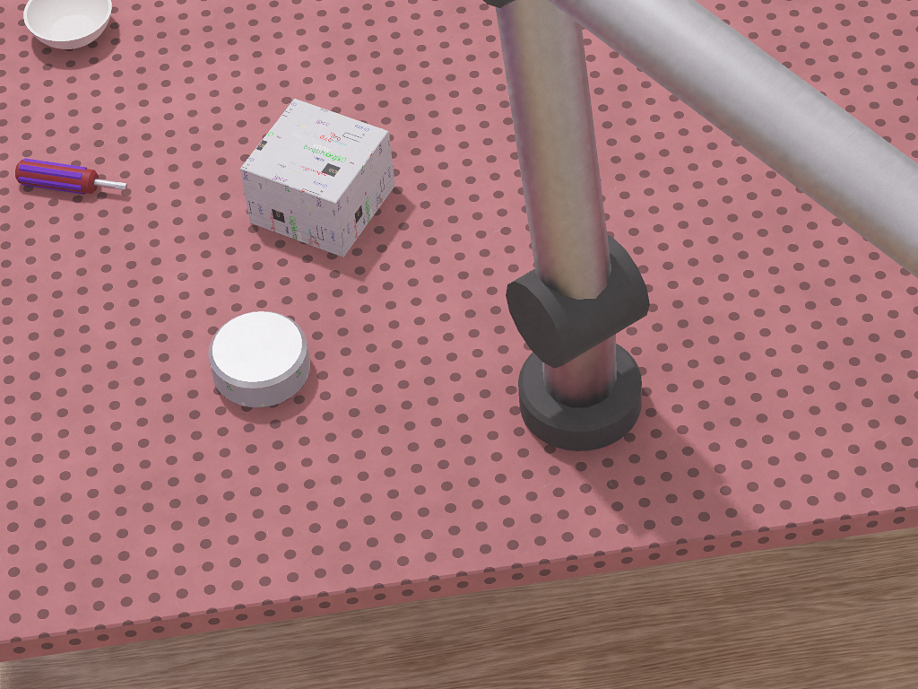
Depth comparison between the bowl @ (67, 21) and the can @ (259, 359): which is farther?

bowl

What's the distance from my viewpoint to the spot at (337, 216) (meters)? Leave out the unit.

2.14

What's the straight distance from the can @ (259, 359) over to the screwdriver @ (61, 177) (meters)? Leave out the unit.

0.31

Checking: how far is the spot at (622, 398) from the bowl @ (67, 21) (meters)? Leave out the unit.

0.74

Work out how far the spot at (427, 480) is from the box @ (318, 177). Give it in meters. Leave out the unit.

0.30

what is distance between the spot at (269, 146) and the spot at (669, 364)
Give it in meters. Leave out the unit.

0.41

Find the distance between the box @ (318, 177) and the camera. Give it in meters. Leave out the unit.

2.15

